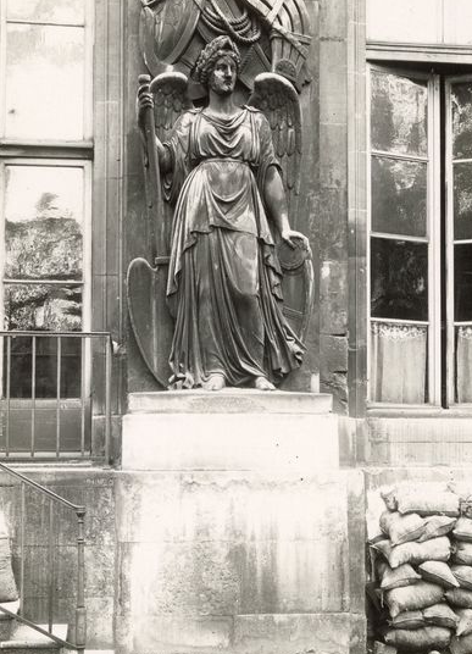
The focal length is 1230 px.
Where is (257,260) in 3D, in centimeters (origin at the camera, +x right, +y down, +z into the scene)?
(14, -42, 781)

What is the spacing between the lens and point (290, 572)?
751 centimetres

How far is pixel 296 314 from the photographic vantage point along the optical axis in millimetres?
8044

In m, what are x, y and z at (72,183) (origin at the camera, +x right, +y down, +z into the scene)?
(-1.12, -0.98, 8.38)

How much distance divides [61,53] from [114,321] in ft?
6.37

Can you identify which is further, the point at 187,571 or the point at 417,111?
the point at 417,111

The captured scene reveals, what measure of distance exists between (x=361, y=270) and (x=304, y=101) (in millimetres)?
1237

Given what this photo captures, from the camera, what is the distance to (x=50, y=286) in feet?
27.2

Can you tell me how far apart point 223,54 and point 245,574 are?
3.24 m

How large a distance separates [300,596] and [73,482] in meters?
1.55

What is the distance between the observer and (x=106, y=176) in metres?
8.13

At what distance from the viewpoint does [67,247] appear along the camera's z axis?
834cm

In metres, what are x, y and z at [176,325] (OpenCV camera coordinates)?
(-0.38, -0.01, 7.84)

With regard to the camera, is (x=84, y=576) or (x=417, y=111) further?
(x=417, y=111)

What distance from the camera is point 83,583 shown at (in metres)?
7.52

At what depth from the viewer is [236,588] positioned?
7448 mm

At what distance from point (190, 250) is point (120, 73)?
4.45 ft

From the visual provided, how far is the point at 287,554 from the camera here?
296 inches

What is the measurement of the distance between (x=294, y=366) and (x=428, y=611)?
1746 millimetres

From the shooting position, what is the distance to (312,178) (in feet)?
26.8
